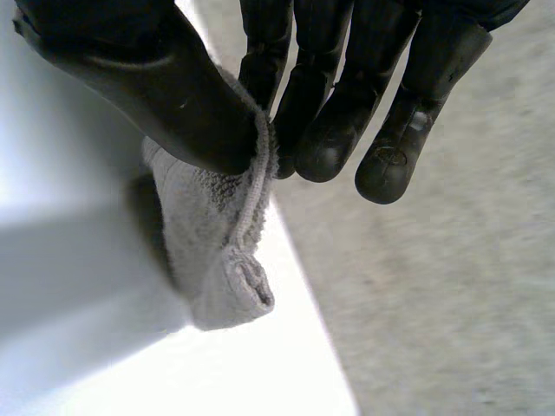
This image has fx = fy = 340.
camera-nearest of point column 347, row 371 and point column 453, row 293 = point column 453, row 293
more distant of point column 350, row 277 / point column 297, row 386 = point column 350, row 277
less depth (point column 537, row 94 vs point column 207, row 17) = point column 537, row 94
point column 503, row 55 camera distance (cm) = 47
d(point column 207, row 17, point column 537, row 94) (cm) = 56
